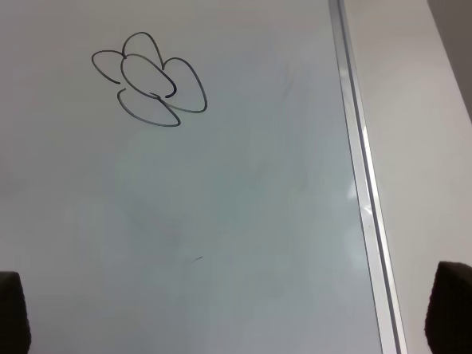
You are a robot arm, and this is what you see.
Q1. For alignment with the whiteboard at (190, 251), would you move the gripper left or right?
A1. left

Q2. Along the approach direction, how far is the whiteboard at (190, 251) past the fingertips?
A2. 26.7 centimeters

